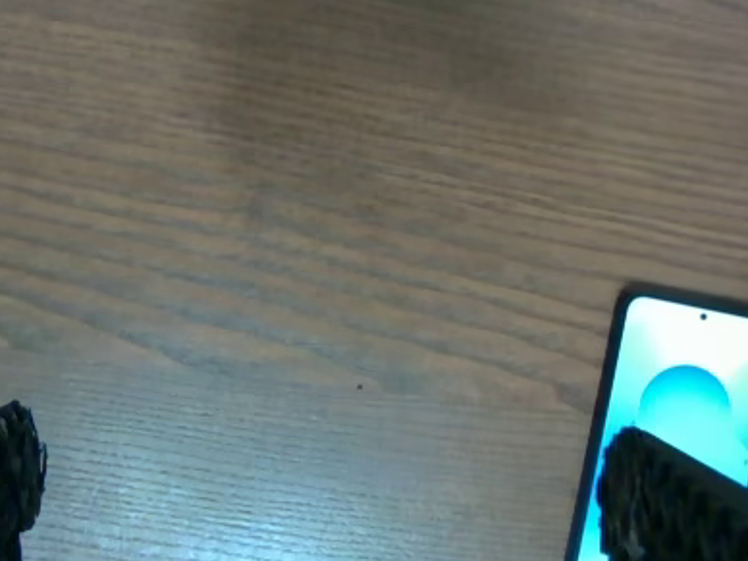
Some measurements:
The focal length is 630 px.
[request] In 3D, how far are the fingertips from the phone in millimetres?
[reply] 248
